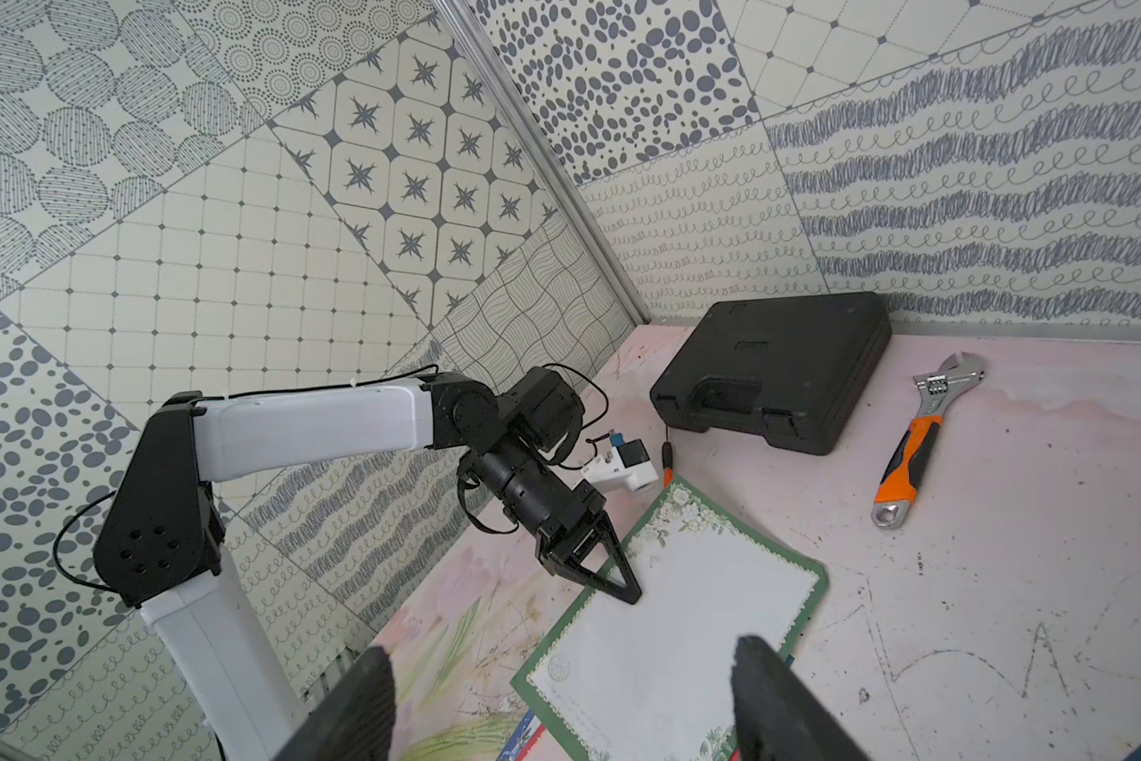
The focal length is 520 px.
How far is the green-bordered sheet located at (623, 681) to the black tool case located at (774, 367)? No need to be exact. Spell it out.
Thirty-four centimetres.
Do you know how wide the black tool case located at (774, 367) is? No need to be exact. Spell it out.
Twenty-two centimetres.
Compare the depth of the green-bordered sheet located at (623, 681) and the black tool case located at (774, 367); which is closer to the camera?
The green-bordered sheet.
